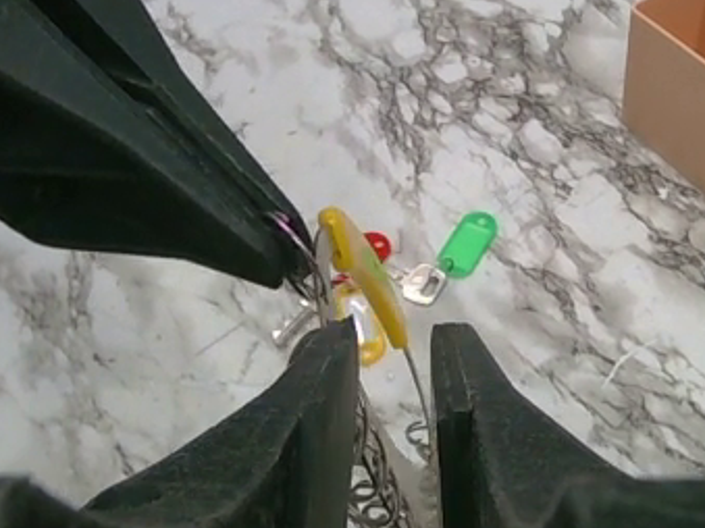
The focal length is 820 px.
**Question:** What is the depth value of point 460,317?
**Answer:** Depth: 0.445 metres.

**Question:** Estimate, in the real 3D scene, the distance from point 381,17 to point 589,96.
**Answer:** approx 0.173 metres

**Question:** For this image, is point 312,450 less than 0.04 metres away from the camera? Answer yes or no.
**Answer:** No

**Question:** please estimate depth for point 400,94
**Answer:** Estimated at 0.552 metres.

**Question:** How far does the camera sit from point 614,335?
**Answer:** That's 0.420 metres.

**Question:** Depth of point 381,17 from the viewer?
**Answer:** It's about 0.603 metres away.

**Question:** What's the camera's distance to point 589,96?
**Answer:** About 0.522 metres from the camera.

